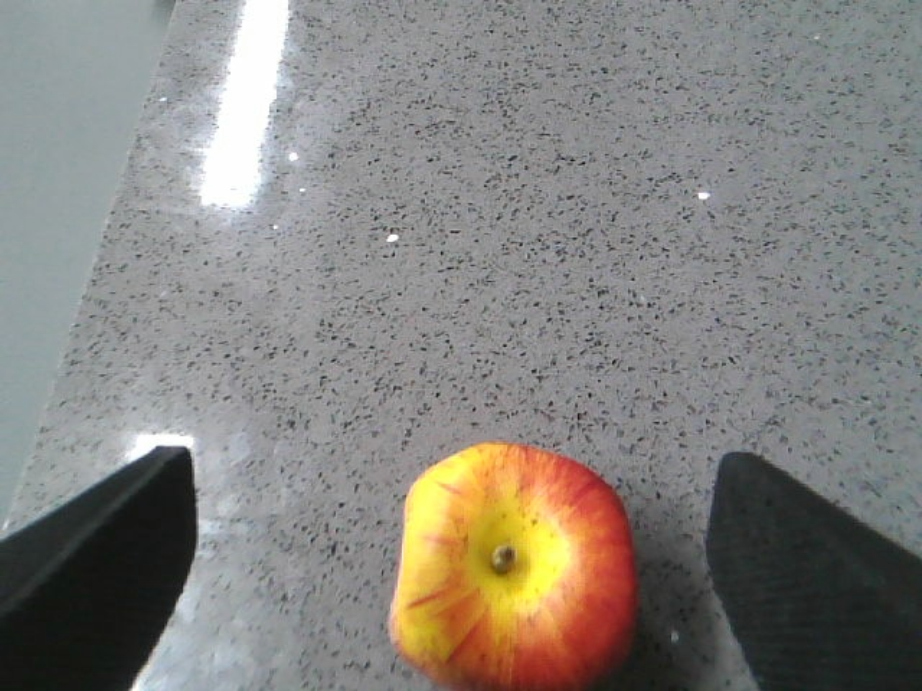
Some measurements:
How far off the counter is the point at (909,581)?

17.1 cm

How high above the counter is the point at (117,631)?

16.1 cm

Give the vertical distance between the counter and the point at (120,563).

16.5 cm

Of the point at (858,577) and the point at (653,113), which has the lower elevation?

the point at (653,113)

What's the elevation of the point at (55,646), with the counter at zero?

17.1 cm

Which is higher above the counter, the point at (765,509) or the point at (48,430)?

the point at (765,509)

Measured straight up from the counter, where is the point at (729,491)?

14.6 cm

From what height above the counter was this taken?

25.4 cm

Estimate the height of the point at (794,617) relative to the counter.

15.8 cm

